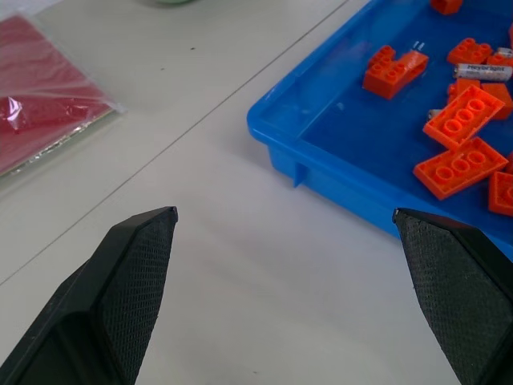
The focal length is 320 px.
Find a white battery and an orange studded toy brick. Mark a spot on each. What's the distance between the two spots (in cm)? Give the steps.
White battery: at (469, 71), depth ≈ 28.4 cm
Orange studded toy brick: at (451, 172), depth ≈ 22.7 cm
Gap across the image ≈ 11.1 cm
Depth gap = 28.4 - 22.7 = 5.7 cm
Total distance = √(gap across the image² + depth gap²) = √(11.1² + 5.7²) = 12.5 cm
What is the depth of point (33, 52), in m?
0.362
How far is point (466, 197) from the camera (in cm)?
22.8
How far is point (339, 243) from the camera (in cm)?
22.4
